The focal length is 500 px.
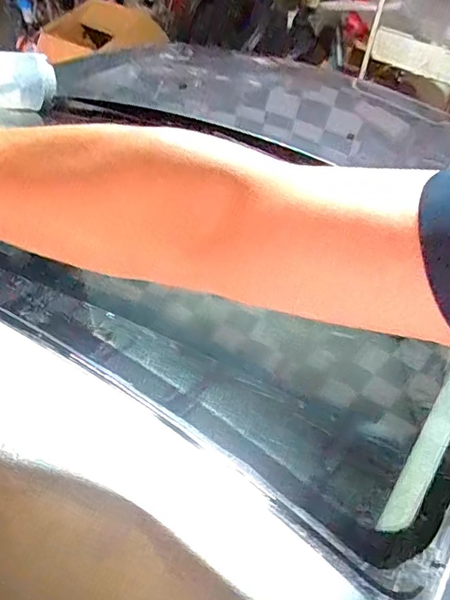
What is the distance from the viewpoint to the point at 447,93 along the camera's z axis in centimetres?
242.6

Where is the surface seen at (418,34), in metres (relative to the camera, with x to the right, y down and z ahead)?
(0.813, -1.098, 2.296)

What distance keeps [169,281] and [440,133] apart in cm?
201.7

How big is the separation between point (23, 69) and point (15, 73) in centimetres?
2.1

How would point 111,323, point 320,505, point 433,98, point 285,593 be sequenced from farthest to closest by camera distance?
1. point 433,98
2. point 111,323
3. point 320,505
4. point 285,593

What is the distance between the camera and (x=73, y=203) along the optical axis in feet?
0.953

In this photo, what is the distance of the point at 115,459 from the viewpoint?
14.18 inches

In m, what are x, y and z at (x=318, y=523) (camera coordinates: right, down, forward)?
(0.072, 0.171, 0.362)

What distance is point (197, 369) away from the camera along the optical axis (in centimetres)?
46.8

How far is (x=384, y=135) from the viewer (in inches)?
81.05

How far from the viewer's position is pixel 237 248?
0.849 ft

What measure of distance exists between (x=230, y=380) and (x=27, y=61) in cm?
116.1

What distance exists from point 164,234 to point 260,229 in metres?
0.065

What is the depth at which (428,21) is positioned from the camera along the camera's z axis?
7.158ft

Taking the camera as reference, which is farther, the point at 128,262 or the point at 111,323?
the point at 111,323

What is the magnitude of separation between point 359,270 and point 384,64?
8.503ft

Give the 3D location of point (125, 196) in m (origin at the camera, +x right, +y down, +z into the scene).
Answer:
(-0.054, -0.055, 0.281)

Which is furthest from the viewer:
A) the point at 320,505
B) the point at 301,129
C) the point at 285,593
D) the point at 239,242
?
the point at 301,129

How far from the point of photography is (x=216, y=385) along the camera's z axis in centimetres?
45.7

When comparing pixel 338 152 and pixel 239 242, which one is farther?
pixel 338 152

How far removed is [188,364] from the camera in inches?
18.51

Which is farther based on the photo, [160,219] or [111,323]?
[111,323]

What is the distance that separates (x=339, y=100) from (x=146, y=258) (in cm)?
179.3
